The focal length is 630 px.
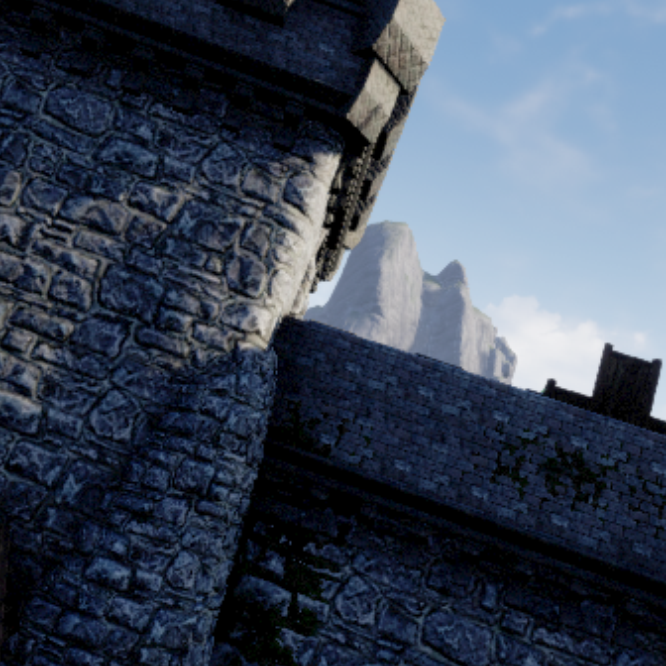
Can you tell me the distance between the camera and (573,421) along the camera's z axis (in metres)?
12.0

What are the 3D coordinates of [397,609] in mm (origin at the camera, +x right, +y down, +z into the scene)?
(1213, 5160, 11918)

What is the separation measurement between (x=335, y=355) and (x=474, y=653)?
6045 millimetres

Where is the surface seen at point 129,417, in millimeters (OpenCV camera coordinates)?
(-3437, 1423, 10840)

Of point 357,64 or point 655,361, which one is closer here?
point 357,64

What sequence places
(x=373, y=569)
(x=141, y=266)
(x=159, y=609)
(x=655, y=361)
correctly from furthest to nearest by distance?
(x=655, y=361) > (x=373, y=569) > (x=141, y=266) > (x=159, y=609)

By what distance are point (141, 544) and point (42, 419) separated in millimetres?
2734

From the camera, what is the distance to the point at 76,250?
1131 cm

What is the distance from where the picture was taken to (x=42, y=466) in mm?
10570

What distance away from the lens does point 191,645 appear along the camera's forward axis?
32.7 ft

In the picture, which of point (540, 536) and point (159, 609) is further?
point (540, 536)

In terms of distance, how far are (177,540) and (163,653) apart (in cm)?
161

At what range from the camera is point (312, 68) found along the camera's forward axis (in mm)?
11867

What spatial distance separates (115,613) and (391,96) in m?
10.2

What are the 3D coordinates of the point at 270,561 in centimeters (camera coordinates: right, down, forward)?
(-119, 440, 1231)

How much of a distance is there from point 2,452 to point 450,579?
822 centimetres

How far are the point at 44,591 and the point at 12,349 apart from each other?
3.96 meters

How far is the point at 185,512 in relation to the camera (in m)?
10.2

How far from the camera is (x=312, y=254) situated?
15.1 meters

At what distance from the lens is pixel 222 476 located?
10555 mm

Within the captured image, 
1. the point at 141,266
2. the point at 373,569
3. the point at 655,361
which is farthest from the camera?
the point at 655,361

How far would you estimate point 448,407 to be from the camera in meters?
12.3

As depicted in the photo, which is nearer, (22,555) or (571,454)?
(22,555)
